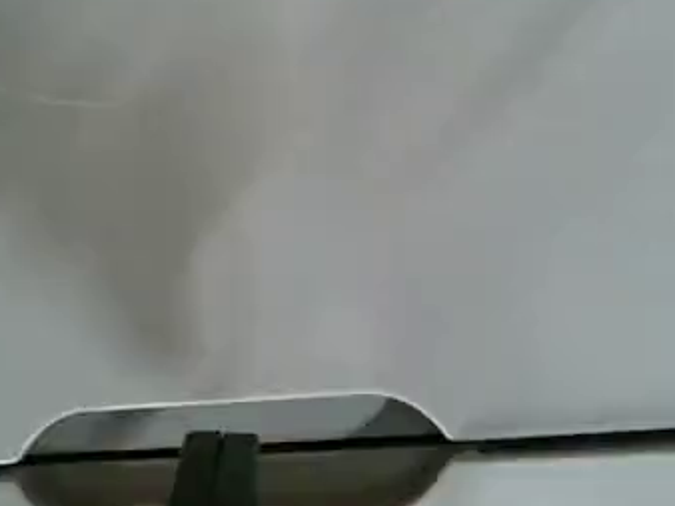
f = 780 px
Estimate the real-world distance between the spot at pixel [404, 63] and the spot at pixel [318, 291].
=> 59 mm
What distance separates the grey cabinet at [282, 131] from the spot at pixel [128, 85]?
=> 43 mm
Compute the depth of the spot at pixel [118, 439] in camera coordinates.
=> 202 mm
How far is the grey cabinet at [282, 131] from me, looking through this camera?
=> 192 mm
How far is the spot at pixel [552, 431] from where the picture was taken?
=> 183 mm
